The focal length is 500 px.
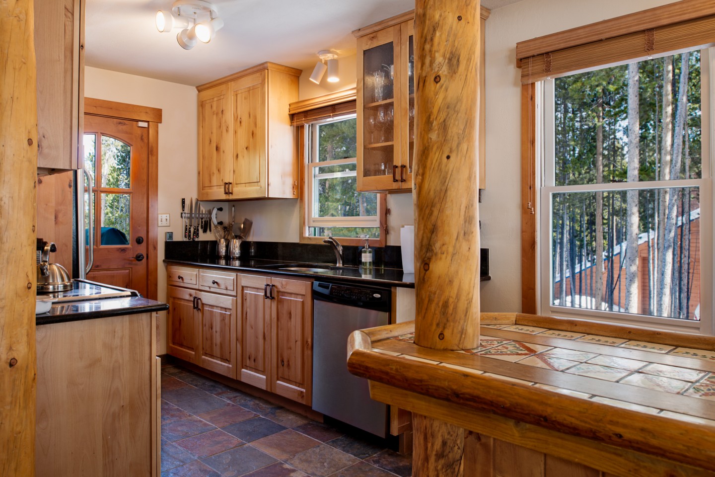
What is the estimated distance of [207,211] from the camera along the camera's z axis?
473 centimetres

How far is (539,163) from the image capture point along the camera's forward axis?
8.86 ft

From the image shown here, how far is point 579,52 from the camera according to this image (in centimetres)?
248

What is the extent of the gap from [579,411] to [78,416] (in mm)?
1736

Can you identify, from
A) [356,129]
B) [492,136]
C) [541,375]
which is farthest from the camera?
[356,129]

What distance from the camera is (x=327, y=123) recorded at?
3.97 metres

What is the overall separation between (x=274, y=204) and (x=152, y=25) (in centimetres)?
171

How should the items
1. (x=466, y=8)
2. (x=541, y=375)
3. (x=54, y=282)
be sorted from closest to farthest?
(x=541, y=375), (x=466, y=8), (x=54, y=282)

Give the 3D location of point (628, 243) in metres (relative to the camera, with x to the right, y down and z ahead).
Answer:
(1.30, 0.02, 2.40)

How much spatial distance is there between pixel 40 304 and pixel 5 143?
0.65m

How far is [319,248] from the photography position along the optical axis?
3.99 m

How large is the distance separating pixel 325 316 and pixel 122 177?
242 centimetres

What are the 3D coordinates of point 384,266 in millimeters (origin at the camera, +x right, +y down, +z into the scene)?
(184, 195, 3463)

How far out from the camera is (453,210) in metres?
1.26

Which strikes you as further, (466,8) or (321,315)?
(321,315)

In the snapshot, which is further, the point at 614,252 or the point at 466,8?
the point at 614,252

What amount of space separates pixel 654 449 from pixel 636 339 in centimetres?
62

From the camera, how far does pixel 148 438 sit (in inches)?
78.4

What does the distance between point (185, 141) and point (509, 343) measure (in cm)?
404

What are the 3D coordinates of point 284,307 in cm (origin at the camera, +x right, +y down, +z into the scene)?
(-48, 45, 326)

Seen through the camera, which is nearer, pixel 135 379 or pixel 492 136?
pixel 135 379

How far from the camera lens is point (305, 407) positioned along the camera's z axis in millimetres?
3186

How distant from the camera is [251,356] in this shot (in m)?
3.51
